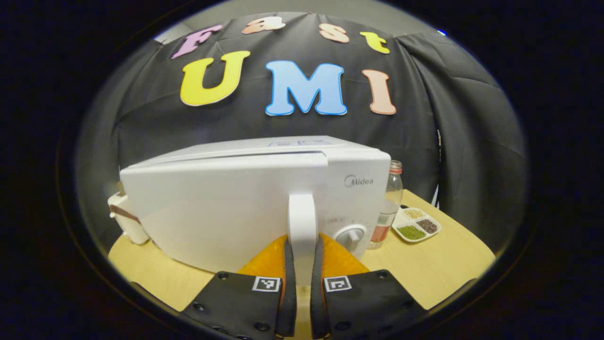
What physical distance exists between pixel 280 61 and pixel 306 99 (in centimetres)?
26.5

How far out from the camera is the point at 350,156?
5.52 inches

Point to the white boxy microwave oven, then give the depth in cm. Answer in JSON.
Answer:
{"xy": [227, 203], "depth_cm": 13.9}

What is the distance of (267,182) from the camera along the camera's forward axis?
0.135m

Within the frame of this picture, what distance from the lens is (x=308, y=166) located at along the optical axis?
5.32 inches

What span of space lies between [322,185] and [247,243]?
12.3 cm

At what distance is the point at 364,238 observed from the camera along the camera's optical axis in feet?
0.594

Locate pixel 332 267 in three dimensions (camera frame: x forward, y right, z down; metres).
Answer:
(0.082, 0.021, 0.074)

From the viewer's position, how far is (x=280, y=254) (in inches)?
3.94

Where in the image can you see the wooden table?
(439,268)

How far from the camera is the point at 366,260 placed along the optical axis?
0.272 m

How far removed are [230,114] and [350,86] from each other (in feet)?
1.878

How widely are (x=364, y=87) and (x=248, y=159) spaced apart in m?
0.767

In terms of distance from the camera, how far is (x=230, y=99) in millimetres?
514

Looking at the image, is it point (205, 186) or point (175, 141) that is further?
point (175, 141)

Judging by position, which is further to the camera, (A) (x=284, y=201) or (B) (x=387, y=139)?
(B) (x=387, y=139)

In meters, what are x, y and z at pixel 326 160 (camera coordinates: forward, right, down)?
(0.138, 0.023, -0.012)

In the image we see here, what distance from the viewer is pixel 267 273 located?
76 mm
